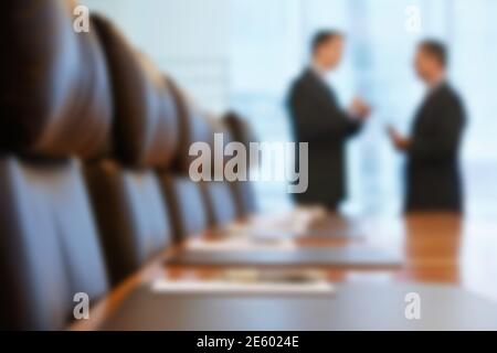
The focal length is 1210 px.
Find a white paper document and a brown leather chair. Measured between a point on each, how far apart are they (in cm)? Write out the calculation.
White paper document: at (240, 288), depth ≈ 218.5 cm
Brown leather chair: at (133, 159), depth ≈ 300.9 cm
Offset in the image plane ≈ 36.7 cm
Depth offset = 300.9 - 218.5 = 82.4 cm
Straight-line distance = sqrt(offset in the image plane^2 + depth offset^2) = sqrt(36.7^2 + 82.4^2) = 90.2 cm
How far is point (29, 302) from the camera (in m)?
1.995
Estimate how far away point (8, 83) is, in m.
1.948
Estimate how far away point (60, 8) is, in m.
1.974
